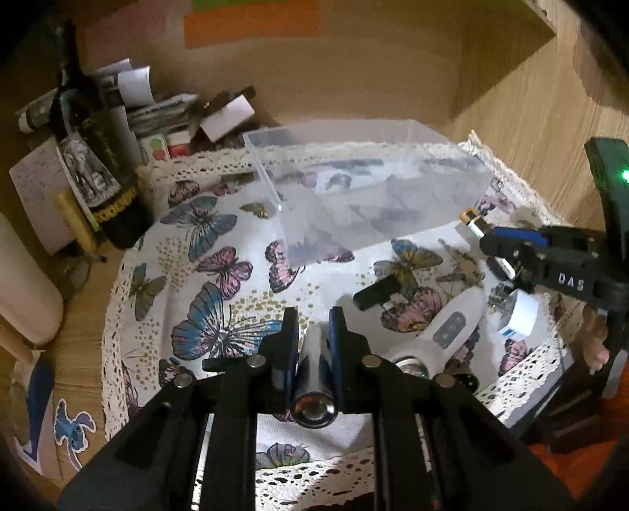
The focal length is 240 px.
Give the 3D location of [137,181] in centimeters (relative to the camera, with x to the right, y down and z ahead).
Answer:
(-21.3, -8.7, 22.2)

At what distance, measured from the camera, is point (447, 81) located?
348 mm

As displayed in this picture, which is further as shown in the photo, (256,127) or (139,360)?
(256,127)

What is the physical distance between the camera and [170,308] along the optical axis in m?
0.173

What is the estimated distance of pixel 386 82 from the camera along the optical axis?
345 mm

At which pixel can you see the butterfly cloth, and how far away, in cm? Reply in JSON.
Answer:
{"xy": [220, 283], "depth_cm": 19.4}

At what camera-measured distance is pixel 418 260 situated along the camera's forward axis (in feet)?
0.721

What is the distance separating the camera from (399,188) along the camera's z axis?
7.14 inches

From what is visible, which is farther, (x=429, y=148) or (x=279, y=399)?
(x=429, y=148)

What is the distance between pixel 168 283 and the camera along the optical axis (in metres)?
0.192

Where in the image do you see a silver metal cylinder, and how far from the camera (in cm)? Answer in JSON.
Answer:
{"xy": [315, 374], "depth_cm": 7.9}

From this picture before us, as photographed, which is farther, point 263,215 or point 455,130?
point 455,130

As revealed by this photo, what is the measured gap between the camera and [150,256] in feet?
0.697

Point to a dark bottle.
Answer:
[94,165]

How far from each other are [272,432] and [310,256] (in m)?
0.142

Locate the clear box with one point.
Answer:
[370,189]

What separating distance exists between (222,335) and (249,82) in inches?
13.95

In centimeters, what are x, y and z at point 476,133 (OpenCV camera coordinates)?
(32.8, -24.5, 36.3)

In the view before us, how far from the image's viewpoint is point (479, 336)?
0.162 m

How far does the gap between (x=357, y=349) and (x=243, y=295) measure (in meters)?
0.126

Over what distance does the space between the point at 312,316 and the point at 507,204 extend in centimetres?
37.1

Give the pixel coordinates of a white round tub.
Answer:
[519, 317]
